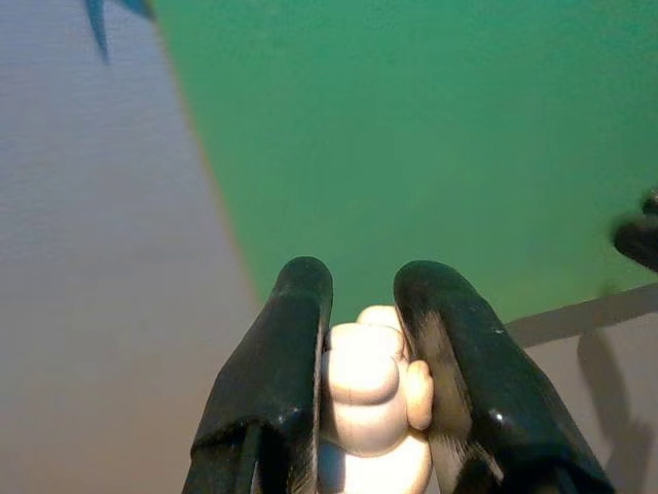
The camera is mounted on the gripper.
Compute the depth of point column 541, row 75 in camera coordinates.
0.207 meters
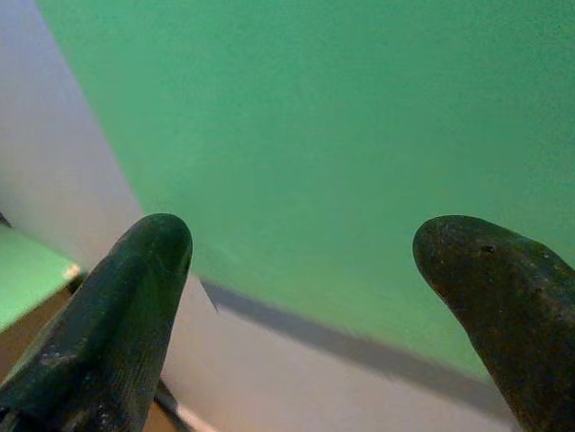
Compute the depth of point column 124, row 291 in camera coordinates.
0.066 meters
